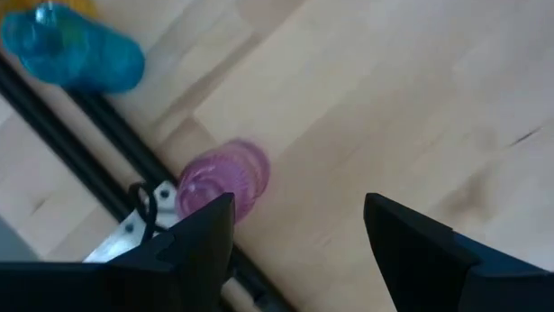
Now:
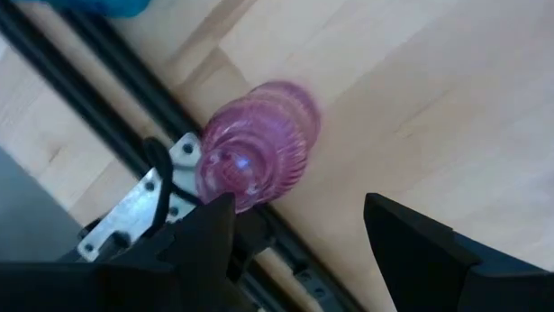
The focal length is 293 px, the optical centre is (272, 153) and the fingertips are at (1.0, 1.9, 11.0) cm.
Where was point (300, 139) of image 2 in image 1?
[253, 181]
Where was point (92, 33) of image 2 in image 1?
[91, 105]
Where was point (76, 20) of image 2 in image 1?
[79, 96]
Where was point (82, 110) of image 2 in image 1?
[73, 164]
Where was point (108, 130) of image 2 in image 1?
[95, 180]
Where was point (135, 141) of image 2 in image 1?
[118, 189]
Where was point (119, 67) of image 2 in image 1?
[111, 131]
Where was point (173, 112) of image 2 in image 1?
[153, 165]
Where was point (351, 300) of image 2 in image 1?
out of view
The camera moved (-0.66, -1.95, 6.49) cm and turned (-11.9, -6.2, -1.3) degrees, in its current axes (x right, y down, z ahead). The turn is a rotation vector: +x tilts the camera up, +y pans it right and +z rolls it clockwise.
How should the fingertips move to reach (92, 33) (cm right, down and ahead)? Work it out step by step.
Same point in image 1: (91, 105)
Lens distortion: small
With the camera's turn undone = (91, 105) rotated by (11.9, 6.2, 1.3) degrees = (125, 40)
Disparity in x = 125 − 92 = 33 px
Pixels from centre = 125 − 272 = -147 px
Depth = (focal length × move right − pixels from centre × move ahead) / disparity = (293 × (-0.66) − (-147) × 6.49) / 33 = (-193.38 − (-954.03)) / 33 = 760.65 / 33 = 23.1 cm
Right of the camera ≈ -14.4 cm
Down from the camera ≈ -9.6 cm
Offset = (right, down, depth) − fingertips = (-14.4, -9.6, 23.1) − (1.0, 1.9, 11.0) = (-15.4, -11.5, 12.1) cm
Between the fingers? no
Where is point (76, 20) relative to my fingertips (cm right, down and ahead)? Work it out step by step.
Same point in image 1: (79, 96)
Lens distortion: small
With the camera's turn undone = (79, 96) rotated by (11.9, 6.2, 1.3) degrees = (113, 31)
Disparity in x = 113 − 76 = 37 px
Pixels from centre = 113 − 272 = -159 px
Depth = (focal length × move right − pixels from centre × move ahead) / disparity = (293 × (-0.66) − (-159) × 6.49) / 37 = (-193.38 − (-1031.91)) / 37 = 838.53 / 37 = 22.7 cm
Right of the camera ≈ -15.4 cm
Down from the camera ≈ -10.5 cm
Offset = (right, down, depth) − fingertips = (-15.4, -10.5, 22.7) − (1.0, 1.9, 11.0) = (-16.4, -12.4, 11.7) cm
Between the fingers? no
